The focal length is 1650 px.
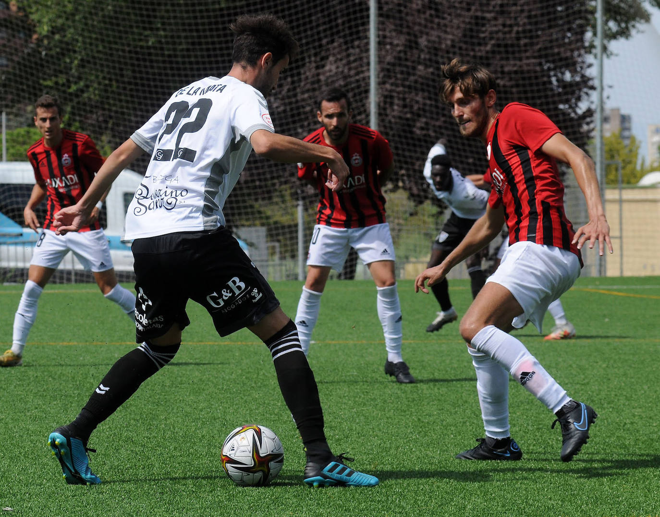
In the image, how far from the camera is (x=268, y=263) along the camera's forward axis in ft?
132

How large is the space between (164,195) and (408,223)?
3110 cm

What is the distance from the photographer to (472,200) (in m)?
17.9

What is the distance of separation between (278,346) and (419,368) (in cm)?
665

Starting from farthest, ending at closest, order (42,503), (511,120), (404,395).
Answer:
(404,395)
(511,120)
(42,503)

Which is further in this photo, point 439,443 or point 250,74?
point 439,443

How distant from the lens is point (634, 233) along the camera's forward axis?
173 feet

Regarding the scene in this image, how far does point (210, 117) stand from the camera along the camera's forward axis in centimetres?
675

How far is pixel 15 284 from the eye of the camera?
3047cm

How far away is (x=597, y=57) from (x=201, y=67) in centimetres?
1162

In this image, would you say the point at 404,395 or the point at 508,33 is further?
the point at 508,33

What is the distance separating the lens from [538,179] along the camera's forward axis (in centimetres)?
756

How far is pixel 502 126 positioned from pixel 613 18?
38.8 metres

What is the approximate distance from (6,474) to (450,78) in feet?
9.17

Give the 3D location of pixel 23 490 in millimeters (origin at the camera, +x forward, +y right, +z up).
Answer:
(6719, -1245, -943)

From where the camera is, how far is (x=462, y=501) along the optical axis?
6434 millimetres

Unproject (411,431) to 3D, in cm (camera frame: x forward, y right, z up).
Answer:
(908, 45, -95)

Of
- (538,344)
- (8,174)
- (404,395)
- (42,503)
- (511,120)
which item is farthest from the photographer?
(8,174)

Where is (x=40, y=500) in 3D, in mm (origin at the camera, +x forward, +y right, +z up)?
(6434, -1128, -942)

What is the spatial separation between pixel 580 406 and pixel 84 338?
10872 millimetres

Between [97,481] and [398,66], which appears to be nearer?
[97,481]

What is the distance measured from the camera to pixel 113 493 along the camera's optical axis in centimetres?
666

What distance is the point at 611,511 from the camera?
616 centimetres
